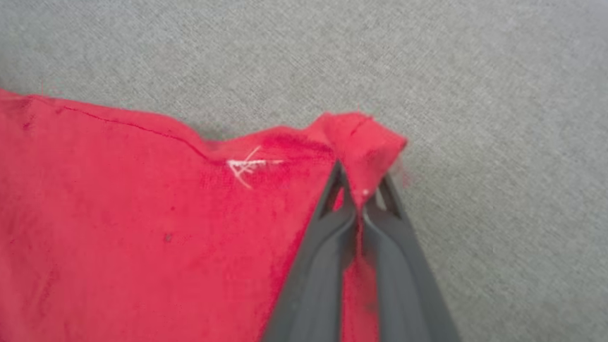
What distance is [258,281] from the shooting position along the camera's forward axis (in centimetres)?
16.2

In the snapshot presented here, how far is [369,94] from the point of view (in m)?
0.191

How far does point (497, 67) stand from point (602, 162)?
0.265ft

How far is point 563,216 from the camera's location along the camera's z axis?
0.166 meters

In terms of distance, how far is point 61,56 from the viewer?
220 millimetres

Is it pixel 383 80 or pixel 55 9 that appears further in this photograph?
pixel 55 9

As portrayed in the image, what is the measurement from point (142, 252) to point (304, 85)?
0.382ft

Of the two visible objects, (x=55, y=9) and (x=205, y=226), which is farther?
(x=55, y=9)

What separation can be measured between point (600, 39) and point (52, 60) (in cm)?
34.6

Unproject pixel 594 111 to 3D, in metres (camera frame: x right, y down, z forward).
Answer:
(0.172, -0.035, 0.178)

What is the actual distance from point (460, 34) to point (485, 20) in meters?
0.021

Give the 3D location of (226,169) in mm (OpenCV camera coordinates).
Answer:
(-38, -1, 176)

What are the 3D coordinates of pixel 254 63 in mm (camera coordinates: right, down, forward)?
(-29, -63, 203)

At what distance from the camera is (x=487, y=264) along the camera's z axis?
165mm

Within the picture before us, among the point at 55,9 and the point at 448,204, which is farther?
the point at 55,9

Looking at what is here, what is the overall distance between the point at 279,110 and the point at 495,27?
146 millimetres

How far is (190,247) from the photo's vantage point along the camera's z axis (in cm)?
17.2

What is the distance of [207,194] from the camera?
0.577 ft

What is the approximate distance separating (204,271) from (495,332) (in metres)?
0.142

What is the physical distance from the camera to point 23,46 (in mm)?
226

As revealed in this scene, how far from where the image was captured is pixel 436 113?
184 millimetres
